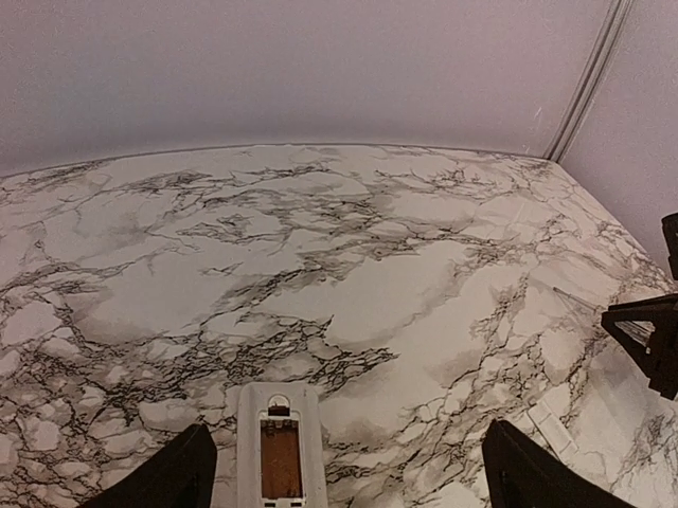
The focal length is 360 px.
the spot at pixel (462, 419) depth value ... 227 millimetres.
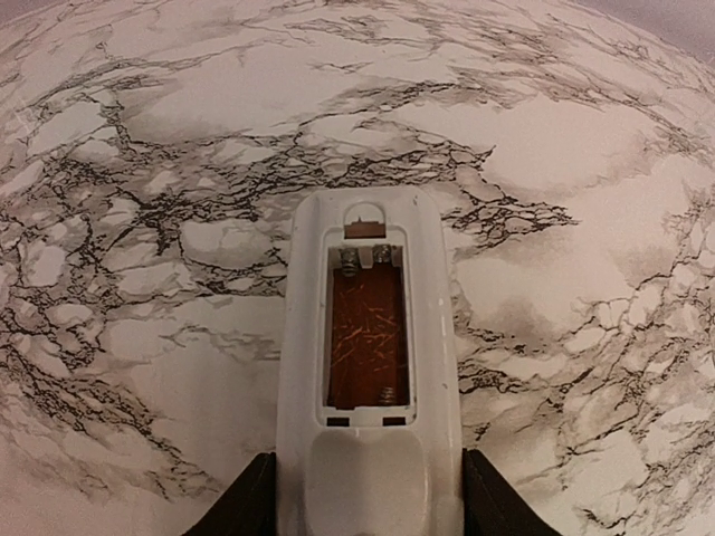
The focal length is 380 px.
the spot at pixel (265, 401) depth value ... 122 millimetres.
